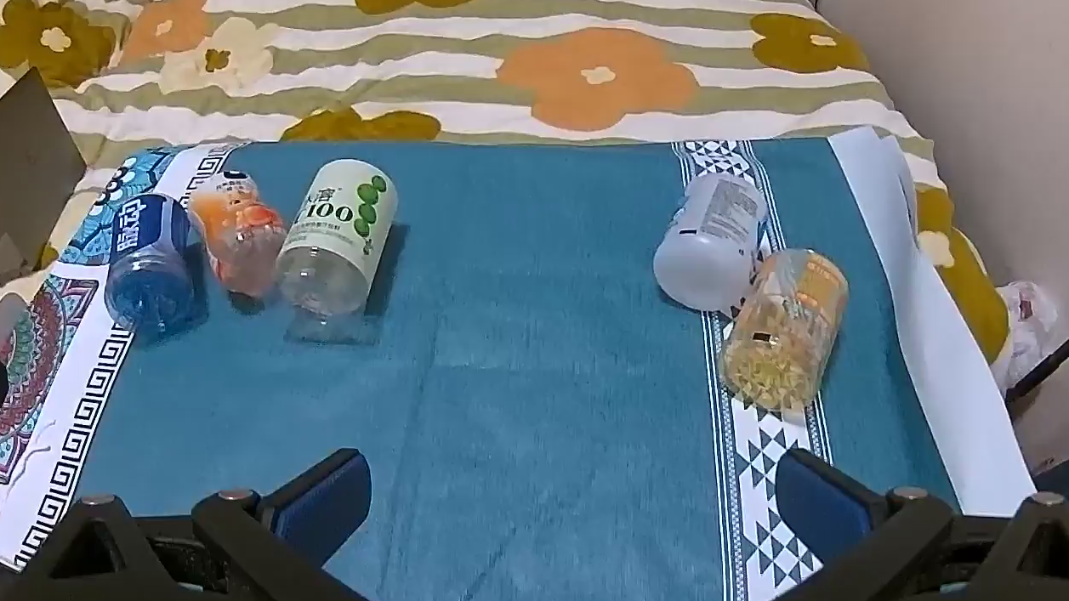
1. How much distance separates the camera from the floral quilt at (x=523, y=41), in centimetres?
96.1 cm
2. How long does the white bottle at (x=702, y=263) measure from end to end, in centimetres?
8.9 cm
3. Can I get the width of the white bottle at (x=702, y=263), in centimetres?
5.4 cm
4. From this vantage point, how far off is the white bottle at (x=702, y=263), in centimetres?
37.0 cm
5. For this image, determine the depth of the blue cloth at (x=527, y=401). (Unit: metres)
0.360 m
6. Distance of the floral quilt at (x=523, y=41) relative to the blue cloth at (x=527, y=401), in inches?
30.3 in
